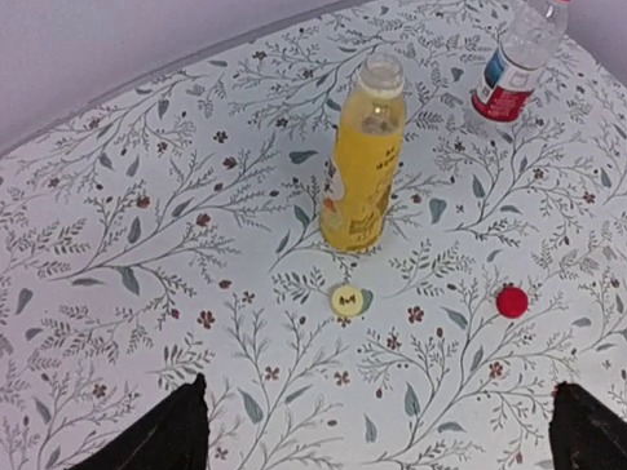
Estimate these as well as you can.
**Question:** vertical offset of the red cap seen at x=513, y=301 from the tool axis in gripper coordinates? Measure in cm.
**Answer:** The up/down offset of the red cap seen at x=513, y=301 from the tool axis, in the end effector's frame, is 19.6 cm down.

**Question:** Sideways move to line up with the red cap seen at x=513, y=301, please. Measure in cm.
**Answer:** The lateral shift required before the jaws line up with the red cap seen at x=513, y=301 is 13.5 cm to the right.

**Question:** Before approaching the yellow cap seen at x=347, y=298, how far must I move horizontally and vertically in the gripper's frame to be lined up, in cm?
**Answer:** Aligning the claw with the yellow cap seen at x=347, y=298 in the gripper frame takes 3.0 cm to the left and 17.5 cm down.

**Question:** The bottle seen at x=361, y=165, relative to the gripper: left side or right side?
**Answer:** Relative to the gripper, the bottle seen at x=361, y=165 is on the left.

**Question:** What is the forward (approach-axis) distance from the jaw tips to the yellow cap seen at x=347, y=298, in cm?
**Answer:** Ignoring sideways offset, the yellow cap seen at x=347, y=298 is ahead of the fingertips along the tool axis by 25.3 cm.

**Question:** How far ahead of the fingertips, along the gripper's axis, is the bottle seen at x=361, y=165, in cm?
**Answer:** The gripper's remaining advance to be level with the bottle seen at x=361, y=165 is 23.1 cm.

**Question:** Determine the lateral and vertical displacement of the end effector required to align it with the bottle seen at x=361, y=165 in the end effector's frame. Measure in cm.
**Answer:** To line the gripper up with the bottle seen at x=361, y=165 in its own frame, it should move 1.4 cm to the left and 3.4 cm down.

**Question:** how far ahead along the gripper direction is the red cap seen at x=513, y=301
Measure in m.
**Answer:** Moving straight along its axis, the tool tip reaches the level of the red cap seen at x=513, y=301 after 0.270 m.

